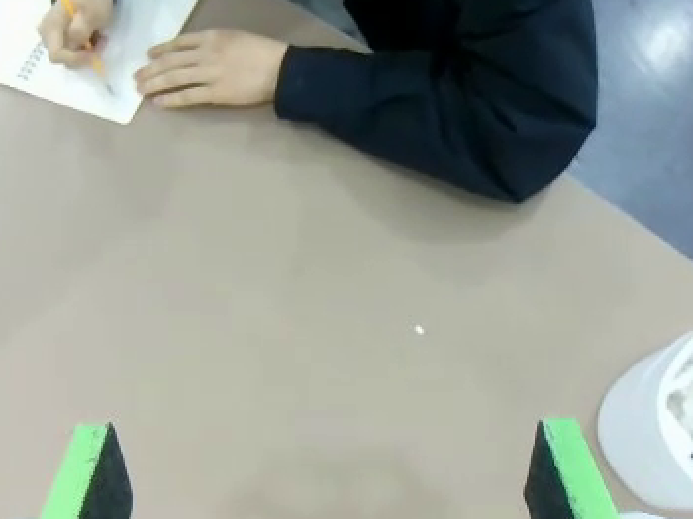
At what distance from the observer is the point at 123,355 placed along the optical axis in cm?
61.1

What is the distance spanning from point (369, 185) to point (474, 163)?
104 millimetres

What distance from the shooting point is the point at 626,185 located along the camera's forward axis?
1.642 meters

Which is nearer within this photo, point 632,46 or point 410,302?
point 410,302

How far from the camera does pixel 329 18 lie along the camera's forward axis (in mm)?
883

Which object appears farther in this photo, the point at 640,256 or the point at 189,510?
the point at 640,256

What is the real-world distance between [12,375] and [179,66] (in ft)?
1.068

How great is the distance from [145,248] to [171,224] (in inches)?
1.26

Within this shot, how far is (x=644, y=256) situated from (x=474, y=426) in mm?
230

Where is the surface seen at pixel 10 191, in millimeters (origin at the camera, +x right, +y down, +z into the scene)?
(-332, -68, 660)

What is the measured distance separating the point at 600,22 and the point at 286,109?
1.459m

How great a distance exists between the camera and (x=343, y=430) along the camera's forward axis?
1.939ft

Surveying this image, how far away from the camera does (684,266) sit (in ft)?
2.089

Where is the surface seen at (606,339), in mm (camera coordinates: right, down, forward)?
(232, 72, 614)

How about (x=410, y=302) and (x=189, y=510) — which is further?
(x=410, y=302)

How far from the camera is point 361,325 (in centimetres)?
61.9

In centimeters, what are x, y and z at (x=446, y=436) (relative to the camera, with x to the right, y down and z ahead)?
(8.3, 14.8, 58.9)

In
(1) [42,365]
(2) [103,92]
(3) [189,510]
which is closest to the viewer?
(3) [189,510]

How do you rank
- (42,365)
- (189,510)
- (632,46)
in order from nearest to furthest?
1. (189,510)
2. (42,365)
3. (632,46)

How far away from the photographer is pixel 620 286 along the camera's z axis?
63.0 centimetres

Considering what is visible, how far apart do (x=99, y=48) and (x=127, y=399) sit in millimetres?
357

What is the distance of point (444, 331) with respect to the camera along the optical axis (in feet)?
2.024

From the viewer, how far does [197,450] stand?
58.6 cm
